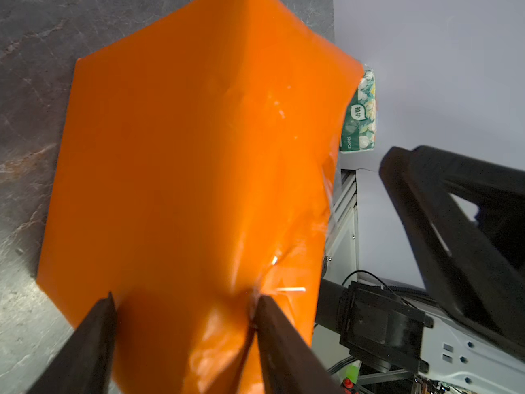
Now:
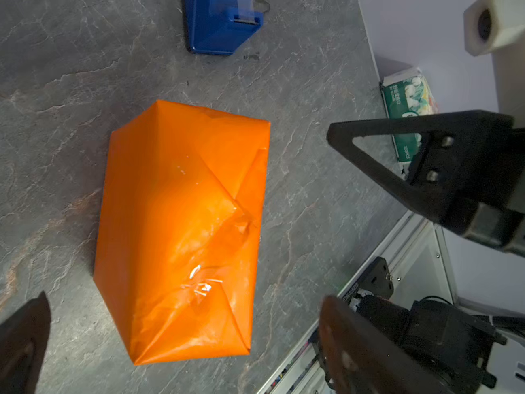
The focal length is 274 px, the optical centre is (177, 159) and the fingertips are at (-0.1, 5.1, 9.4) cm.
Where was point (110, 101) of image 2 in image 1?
[77, 11]
